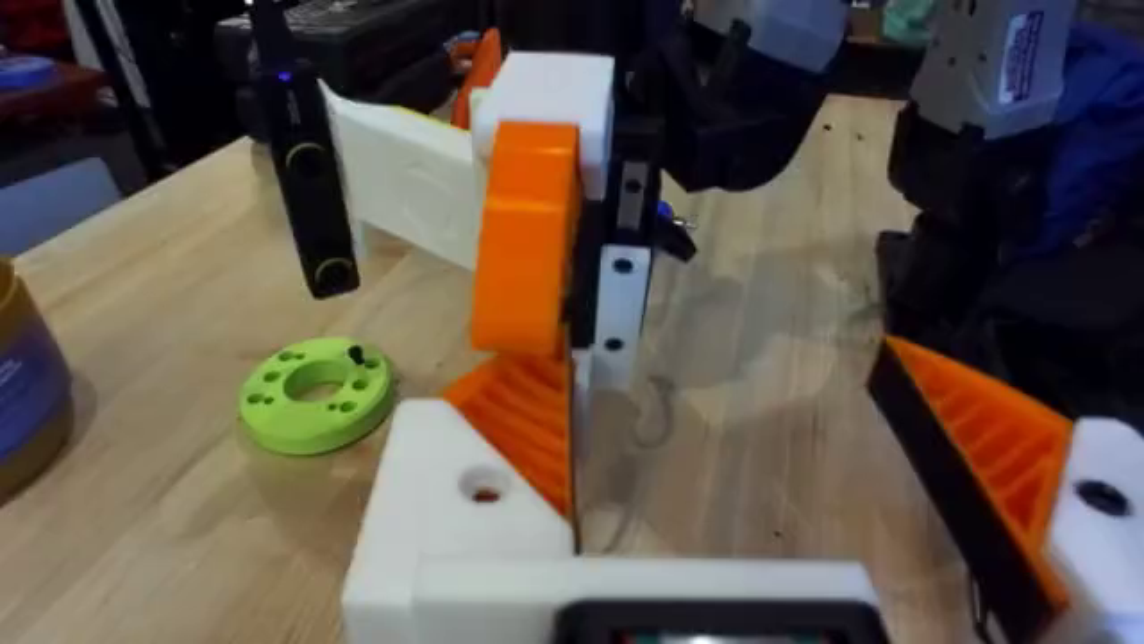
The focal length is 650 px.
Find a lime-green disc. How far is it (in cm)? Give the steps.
Location: (304, 423)
Opposite edges: (240, 396), (392, 396)
Apparent size = 392 - 240 = 152 px
Real size ~ 8.9 cm
Distance from the camera = focal length * real size / apparent size = 650 * 8.9 / 152 = 38.1 cm
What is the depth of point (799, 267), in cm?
53.4
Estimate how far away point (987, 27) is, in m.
0.329
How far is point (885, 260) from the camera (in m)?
0.524
